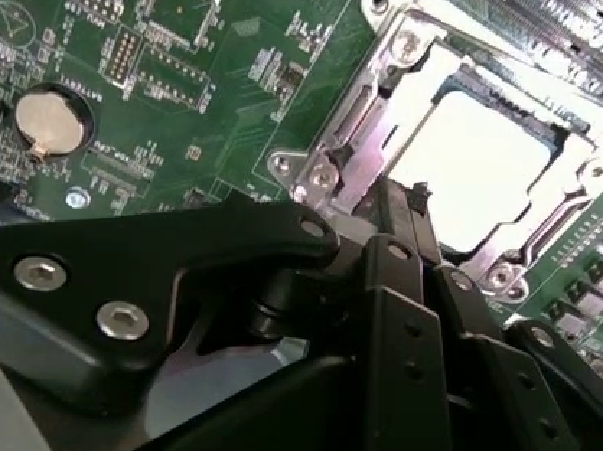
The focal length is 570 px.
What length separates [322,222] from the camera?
117mm

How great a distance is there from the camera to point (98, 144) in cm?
18.6

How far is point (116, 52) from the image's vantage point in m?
0.170

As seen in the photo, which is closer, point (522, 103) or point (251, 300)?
point (251, 300)

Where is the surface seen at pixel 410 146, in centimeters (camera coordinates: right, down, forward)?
(3.2, -2.3, 16.7)

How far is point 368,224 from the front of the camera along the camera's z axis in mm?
137

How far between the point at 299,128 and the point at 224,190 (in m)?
0.033

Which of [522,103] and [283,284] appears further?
[522,103]

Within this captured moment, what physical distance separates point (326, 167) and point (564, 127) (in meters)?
0.071

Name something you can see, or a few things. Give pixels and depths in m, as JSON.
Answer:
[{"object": "motherboard", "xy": [176, 65], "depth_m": 0.170}]

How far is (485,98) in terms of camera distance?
0.161m

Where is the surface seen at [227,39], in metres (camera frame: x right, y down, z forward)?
(-0.021, -0.052, 0.165)

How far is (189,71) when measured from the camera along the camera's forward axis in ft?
0.561

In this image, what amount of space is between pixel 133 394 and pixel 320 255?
0.046 metres

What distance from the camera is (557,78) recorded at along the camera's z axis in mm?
159

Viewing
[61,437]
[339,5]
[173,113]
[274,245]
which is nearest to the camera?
[61,437]

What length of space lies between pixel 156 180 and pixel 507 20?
0.117 m

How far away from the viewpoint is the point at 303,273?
107mm
